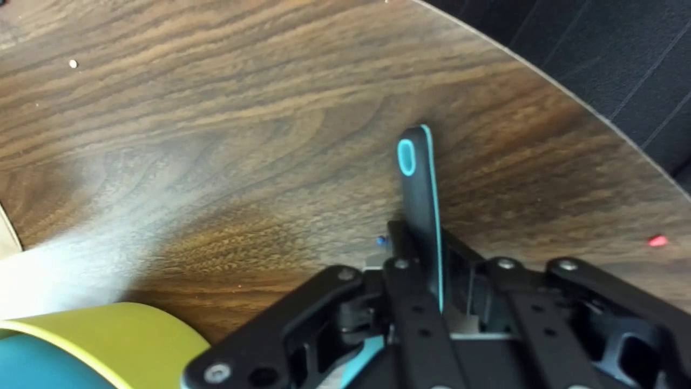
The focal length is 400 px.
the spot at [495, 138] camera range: 5.8 inches
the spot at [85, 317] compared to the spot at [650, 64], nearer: the spot at [85, 317]
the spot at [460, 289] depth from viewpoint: 5.1 inches
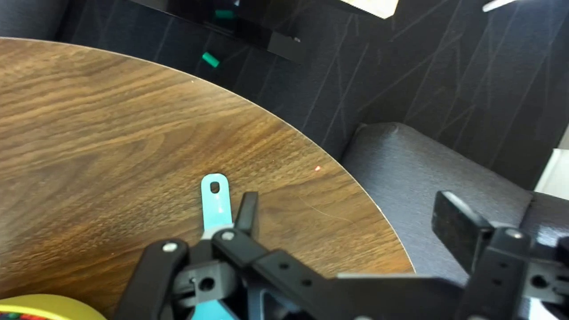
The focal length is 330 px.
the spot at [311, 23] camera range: 50.5 inches
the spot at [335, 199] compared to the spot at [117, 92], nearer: the spot at [117, 92]
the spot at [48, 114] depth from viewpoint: 9.6 inches
